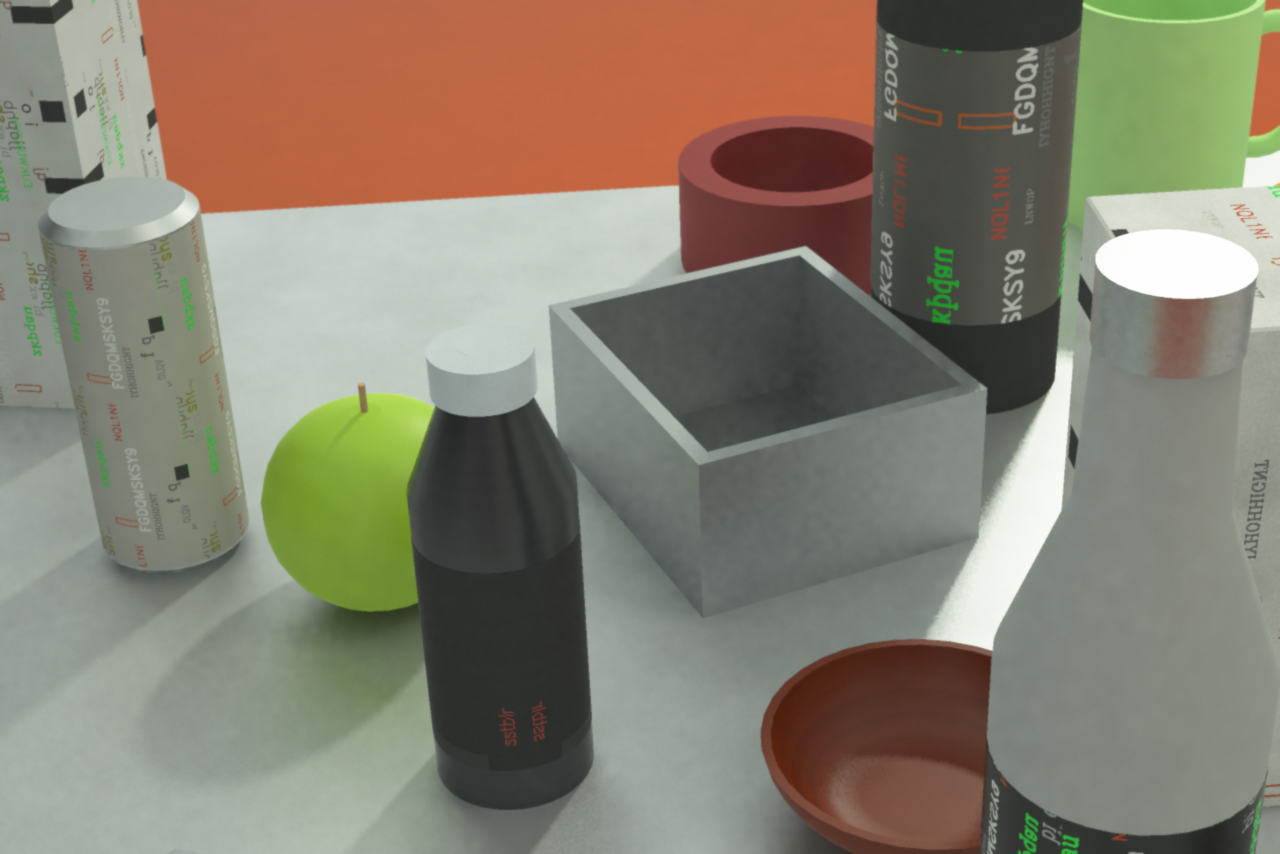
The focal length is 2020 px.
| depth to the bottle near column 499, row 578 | 0.564 m. |
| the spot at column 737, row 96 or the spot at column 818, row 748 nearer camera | The spot at column 818, row 748. |
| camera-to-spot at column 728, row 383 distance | 0.805 m. |
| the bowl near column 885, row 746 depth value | 0.618 m. |
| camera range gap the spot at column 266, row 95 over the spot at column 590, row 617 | 2.243 m. |
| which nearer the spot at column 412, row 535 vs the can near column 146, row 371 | The spot at column 412, row 535. |
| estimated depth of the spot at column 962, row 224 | 0.759 m. |
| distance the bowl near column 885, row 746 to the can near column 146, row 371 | 0.274 m. |
